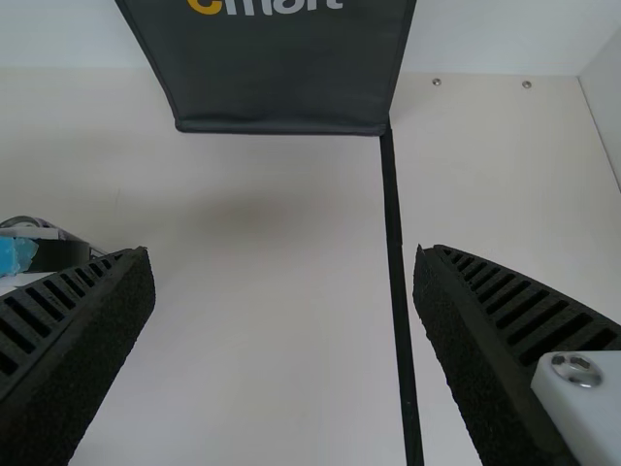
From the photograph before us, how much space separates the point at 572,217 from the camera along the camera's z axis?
19.20 inches

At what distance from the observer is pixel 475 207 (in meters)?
0.490

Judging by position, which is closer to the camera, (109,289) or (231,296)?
(109,289)

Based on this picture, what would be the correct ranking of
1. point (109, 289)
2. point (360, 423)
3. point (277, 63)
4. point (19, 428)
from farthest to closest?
point (277, 63)
point (360, 423)
point (109, 289)
point (19, 428)

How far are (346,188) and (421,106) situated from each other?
0.601 ft

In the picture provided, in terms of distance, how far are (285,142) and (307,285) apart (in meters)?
0.205

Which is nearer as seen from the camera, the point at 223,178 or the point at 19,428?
the point at 19,428

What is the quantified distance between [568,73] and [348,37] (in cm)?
40.2

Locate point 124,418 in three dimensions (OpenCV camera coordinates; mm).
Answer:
(-188, 188, 380)

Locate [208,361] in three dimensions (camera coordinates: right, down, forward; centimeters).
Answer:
(-11.0, 13.7, 40.5)

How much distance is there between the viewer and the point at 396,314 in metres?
0.431

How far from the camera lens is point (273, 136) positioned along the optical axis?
0.527 meters

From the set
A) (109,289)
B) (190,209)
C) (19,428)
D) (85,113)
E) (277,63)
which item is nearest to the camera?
(19,428)

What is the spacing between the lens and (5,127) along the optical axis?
523 millimetres

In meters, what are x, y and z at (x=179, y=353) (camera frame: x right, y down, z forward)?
(-0.142, 0.130, 0.407)

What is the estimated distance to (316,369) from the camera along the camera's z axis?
0.405 meters

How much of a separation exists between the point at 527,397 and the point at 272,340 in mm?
373

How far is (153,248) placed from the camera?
0.456 m

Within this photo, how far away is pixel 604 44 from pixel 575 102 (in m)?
0.080

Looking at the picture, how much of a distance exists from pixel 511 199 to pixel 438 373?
0.249 meters

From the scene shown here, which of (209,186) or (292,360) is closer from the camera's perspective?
(292,360)

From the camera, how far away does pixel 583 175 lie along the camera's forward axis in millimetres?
515

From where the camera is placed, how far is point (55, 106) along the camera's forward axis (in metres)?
0.540
